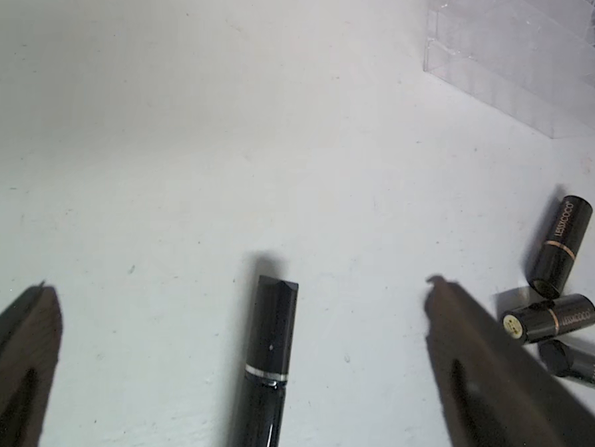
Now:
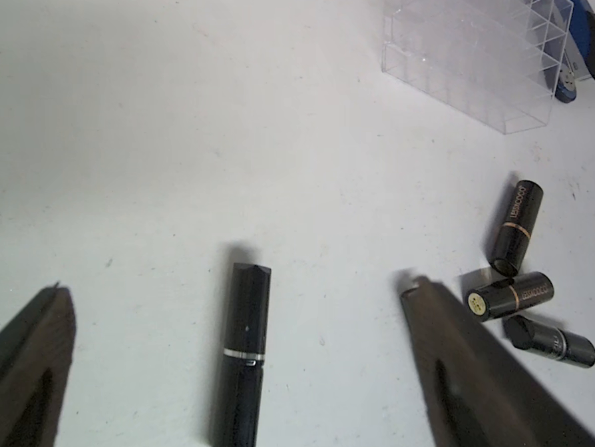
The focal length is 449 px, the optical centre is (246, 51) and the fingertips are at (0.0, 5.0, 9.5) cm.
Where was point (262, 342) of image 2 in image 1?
[286, 361]
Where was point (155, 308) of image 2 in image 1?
[177, 318]
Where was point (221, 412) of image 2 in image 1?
[241, 427]
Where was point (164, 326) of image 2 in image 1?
[186, 337]
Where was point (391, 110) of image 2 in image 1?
[432, 114]
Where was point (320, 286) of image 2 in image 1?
[348, 301]
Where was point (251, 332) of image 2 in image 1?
[275, 350]
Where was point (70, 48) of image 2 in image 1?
[97, 42]
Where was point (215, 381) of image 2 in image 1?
[236, 396]
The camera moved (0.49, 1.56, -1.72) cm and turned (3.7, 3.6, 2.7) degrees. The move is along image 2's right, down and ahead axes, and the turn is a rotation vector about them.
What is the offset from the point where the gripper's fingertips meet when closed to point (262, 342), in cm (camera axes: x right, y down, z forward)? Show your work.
Same point in image 1: (286, 361)
Lens distortion: small
Corrected for the turn = (286, 361) rotated by (-3.7, -3.6, -2.7) degrees = (275, 403)
Shift in y = 403 - 342 = 61 px
Pixels from centre = 403 - 51 = 352 px
Depth = (focal length × move down - pixels from centre × move ahead) / shift = (449 × 1.56 - 352 × (-1.72)) / 61 = (700.44 - (-605.44)) / 61 = 1305.88 / 61 = 21.4 cm
Right of the camera ≈ 0.8 cm
Down from the camera ≈ 13.1 cm
Offset = (right, down, depth) - fingertips = (0.8, 13.1, 21.4) - (0.0, 5.0, 9.5) = (0.8, 8.1, 11.9) cm
Between the fingers? no
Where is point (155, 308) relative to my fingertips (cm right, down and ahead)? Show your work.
Same point in image 1: (177, 318)
Lens distortion: small
Corrected for the turn = (177, 318) rotated by (-3.7, -3.6, -2.7) degrees = (158, 366)
Shift in y = 366 - 308 = 58 px
Pixels from centre = 366 - 51 = 315 px
Depth = (focal length × move down - pixels from centre × move ahead) / shift = (449 × 1.56 - 315 × (-1.72)) / 58 = (700.44 - (-541.8)) / 58 = 1242.24 / 58 = 21.4 cm
Right of the camera ≈ -4.3 cm
Down from the camera ≈ 11.5 cm
Offset = (right, down, depth) - fingertips = (-4.3, 11.5, 21.4) - (0.0, 5.0, 9.5) = (-4.3, 6.5, 11.9) cm
Between the fingers? no
